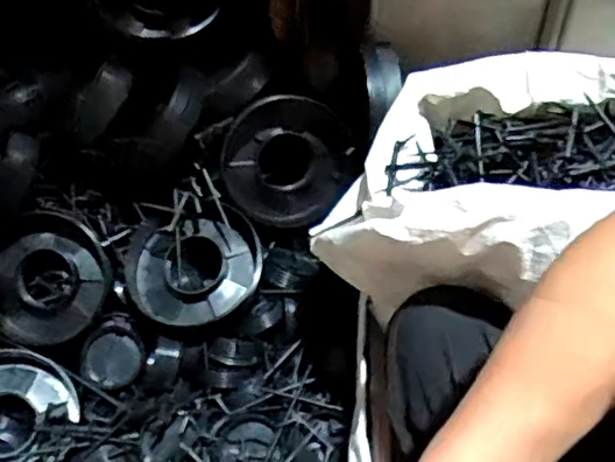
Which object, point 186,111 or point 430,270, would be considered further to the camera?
point 186,111

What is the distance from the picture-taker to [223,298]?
75.3 centimetres

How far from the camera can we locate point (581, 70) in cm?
62.9

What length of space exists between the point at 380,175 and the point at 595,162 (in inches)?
7.65

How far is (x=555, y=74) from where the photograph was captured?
63.6cm

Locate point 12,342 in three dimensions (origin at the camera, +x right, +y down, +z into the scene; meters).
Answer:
(-0.335, 0.126, 0.746)

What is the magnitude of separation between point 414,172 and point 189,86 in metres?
0.277

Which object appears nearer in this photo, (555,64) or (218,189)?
(555,64)

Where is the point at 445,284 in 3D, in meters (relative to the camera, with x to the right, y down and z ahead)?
(0.117, 0.045, 0.560)

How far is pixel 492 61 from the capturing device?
0.633 metres

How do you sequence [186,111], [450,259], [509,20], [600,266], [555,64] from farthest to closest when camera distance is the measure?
1. [509,20]
2. [186,111]
3. [555,64]
4. [450,259]
5. [600,266]

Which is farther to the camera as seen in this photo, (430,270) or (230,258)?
(230,258)

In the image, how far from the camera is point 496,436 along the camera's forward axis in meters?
0.348

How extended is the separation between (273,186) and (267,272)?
0.102 meters

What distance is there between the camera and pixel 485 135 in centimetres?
60.2

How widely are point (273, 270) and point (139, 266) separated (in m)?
0.159

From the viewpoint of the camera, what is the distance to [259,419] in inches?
28.06

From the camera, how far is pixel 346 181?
788mm

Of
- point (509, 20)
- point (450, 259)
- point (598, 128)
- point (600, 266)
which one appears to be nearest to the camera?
point (600, 266)

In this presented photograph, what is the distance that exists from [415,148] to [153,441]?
411 mm

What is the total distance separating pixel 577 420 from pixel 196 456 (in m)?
0.455

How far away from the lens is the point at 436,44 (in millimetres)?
939

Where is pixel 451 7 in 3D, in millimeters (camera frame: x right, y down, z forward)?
(190, -294, 870)
